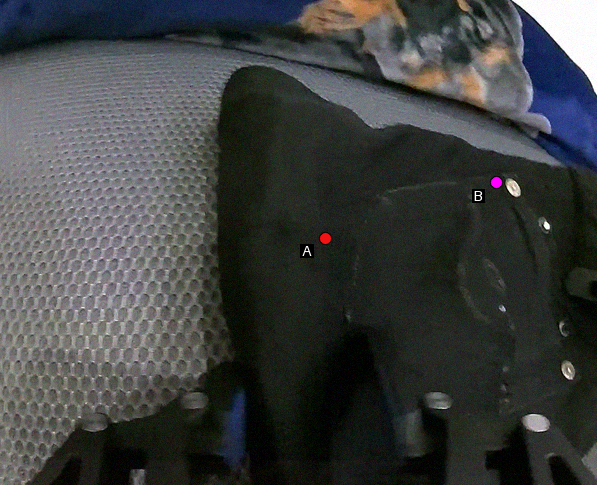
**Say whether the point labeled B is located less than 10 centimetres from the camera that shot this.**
no

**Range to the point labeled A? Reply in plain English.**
Around 11.7 centimetres.

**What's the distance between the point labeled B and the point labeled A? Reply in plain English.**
Approximately 11.4 centimetres.

